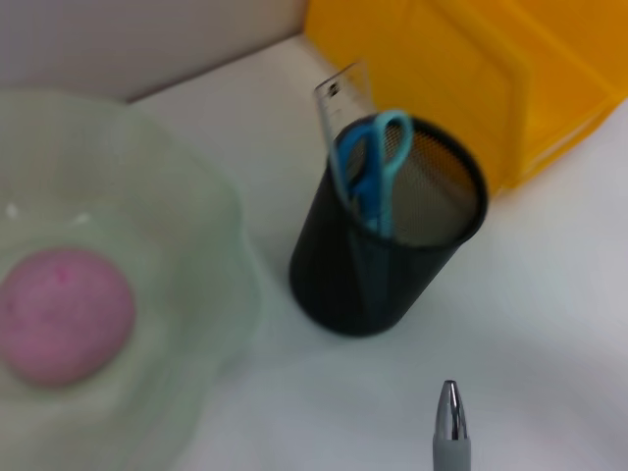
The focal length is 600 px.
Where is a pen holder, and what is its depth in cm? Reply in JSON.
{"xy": [383, 256], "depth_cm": 28.4}
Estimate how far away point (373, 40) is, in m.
0.421
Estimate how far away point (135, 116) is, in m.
0.339
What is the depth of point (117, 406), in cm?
30.3
